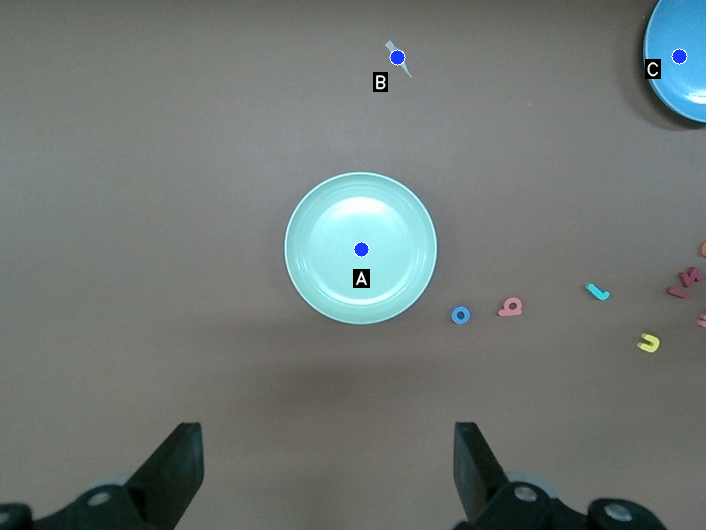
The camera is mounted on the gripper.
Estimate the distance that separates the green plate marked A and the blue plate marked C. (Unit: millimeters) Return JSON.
{"value_mm": 484}
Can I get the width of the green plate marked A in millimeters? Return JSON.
{"value_mm": 198}
